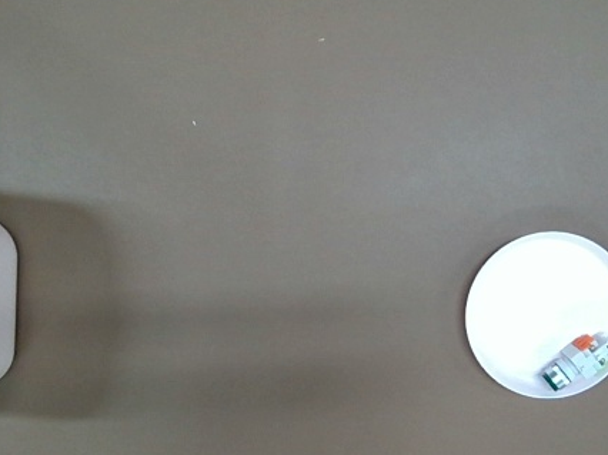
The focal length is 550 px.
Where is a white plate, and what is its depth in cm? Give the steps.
Pixel: (551, 288)
Endpoints: (550, 233), (550, 397)
Apparent span = 397 - 233 = 164 px
True span ~ 18.2 cm
Depth = focal length * true span / apparent span = 550 * 18.2 / 164 = 61.0 cm
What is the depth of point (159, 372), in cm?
63.7
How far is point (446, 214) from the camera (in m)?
0.611
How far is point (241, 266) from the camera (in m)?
0.622
